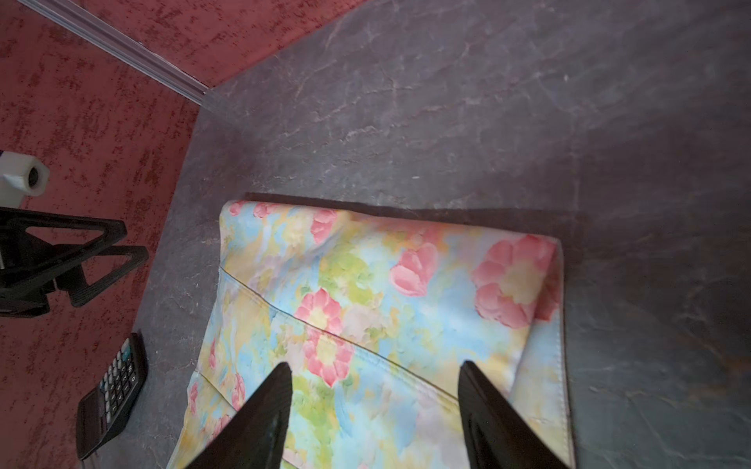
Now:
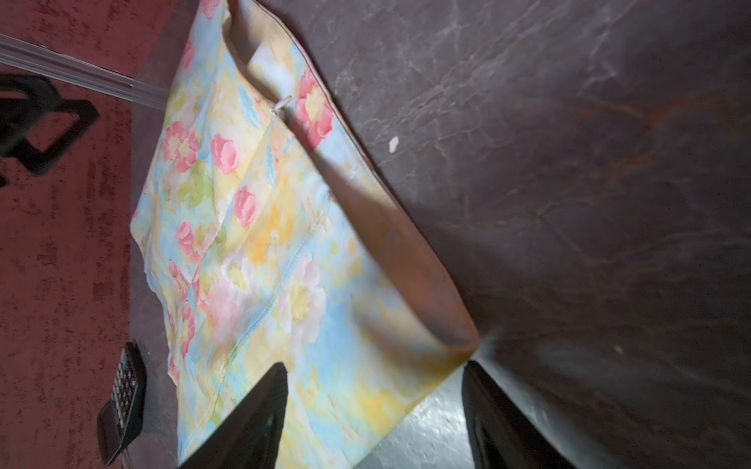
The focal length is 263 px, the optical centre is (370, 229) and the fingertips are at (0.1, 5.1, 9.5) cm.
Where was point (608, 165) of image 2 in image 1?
[692, 383]
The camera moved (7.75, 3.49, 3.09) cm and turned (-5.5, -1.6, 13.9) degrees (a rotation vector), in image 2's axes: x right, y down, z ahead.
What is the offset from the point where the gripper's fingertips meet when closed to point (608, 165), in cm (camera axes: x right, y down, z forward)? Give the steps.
In image 1: (692, 383)
Lens distortion: small
Corrected for the turn = (692, 383) rotated by (5.5, 1.6, -13.9) degrees = (724, 275)
Parallax in x = 724 - 608 = 116 px
Pixels from centre = 724 - 370 = 354 px
Depth = (focal length × move right - pixels from centre × move ahead) / parallax = (263 × 7.75 - 354 × 3.09) / 116 = (2038.25 - 1093.86) / 116 = 944.39 / 116 = 8.1 cm
Right of the camera = (x - centre x) × depth / focal length = (608 - 370) × 8.1 / 263 = 7.3 cm
Down from the camera = (y - centre y) × depth / focal length = (165 - 229) × 8.1 / 263 = -2.0 cm
From the fingertips = (right, down, depth) - fingertips = (7.3, -2.0, 8.1) - (0.1, 5.1, 9.5) = (7.2, -7.1, -1.4) cm
Between the fingers? no
